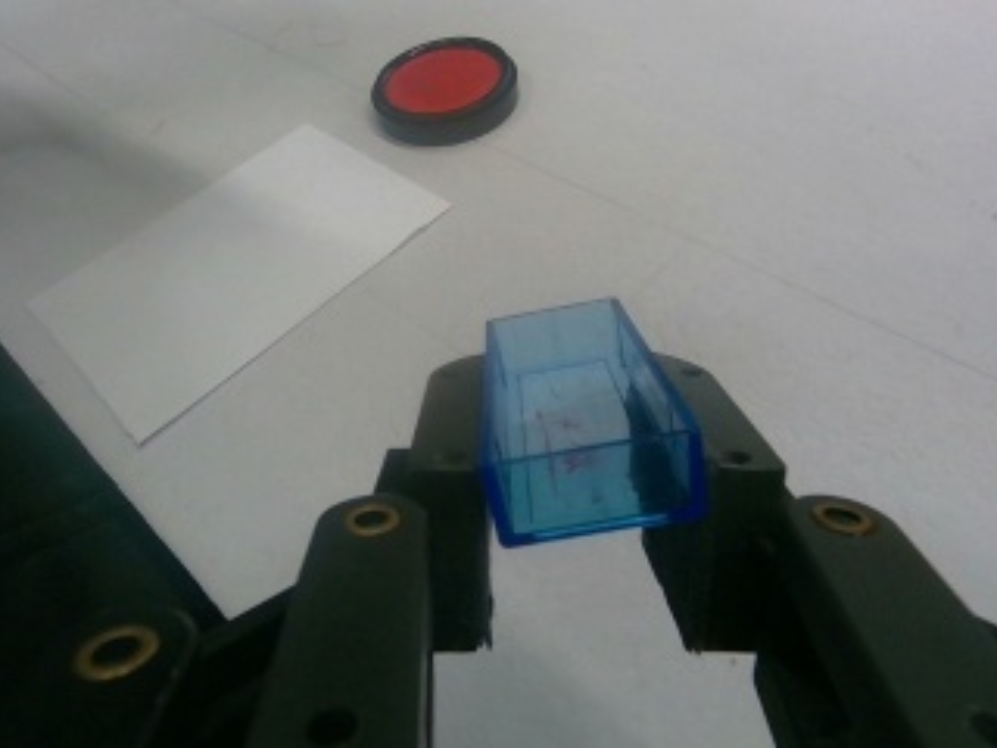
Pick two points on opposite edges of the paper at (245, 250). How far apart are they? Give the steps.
Real span ≈ 14.5 cm
Edge pixels: (86, 373), (365, 159)
Span in pixels = sqrt((365 - 86)^2 + (373 - 159)^2) = 352 px
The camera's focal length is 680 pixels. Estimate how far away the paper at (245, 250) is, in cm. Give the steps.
Depth = focal length * real span / span in pixels = 680 * 14.5 / 352 = 28.0 cm
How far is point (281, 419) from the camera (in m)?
0.23
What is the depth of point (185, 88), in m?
0.36
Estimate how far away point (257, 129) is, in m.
0.33
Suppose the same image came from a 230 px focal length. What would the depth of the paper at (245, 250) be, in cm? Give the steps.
Depth = focal length * real span / span in pixels = 230 * 14.5 / 352 = 9.5 cm
